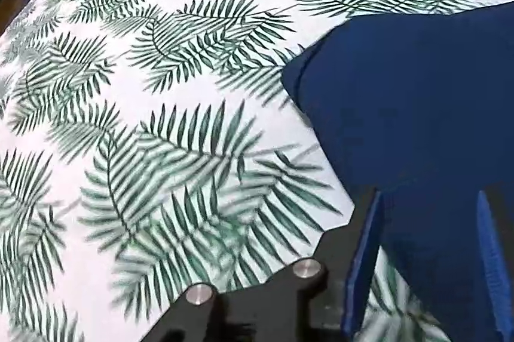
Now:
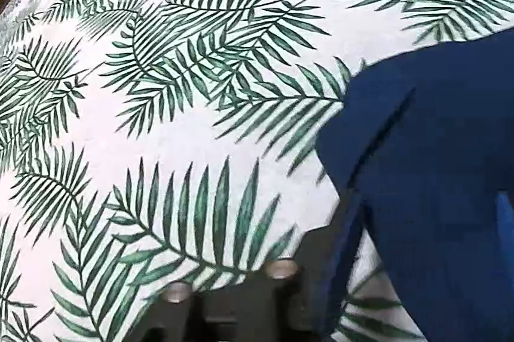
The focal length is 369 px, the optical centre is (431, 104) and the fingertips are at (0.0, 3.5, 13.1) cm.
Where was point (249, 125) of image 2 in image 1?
[240, 82]
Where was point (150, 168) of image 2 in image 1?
[170, 109]
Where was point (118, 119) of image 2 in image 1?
[144, 83]
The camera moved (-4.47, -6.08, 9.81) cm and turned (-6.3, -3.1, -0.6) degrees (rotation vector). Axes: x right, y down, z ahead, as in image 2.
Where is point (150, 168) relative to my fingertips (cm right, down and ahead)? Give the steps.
Same point in image 1: (170, 109)
Lens distortion: too large to triangulate
Depth ≈ 15.5 cm
Right of the camera ≈ -15.3 cm
Down from the camera ≈ 3.5 cm
Offset = (right, down, depth) − fingertips = (-15.3, 3.5, 15.5) − (0.0, 3.5, 13.1) = (-15.3, 0.0, 2.4) cm
Between the fingers? no
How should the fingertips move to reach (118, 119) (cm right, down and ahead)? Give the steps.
Same point in image 1: (144, 83)
Lens distortion: too large to triangulate
Depth ≈ 17.5 cm
Right of the camera ≈ -20.4 cm
Down from the camera ≈ 0.9 cm
Offset = (right, down, depth) − fingertips = (-20.4, 0.9, 17.5) − (0.0, 3.5, 13.1) = (-20.4, -2.6, 4.4) cm
Between the fingers? no
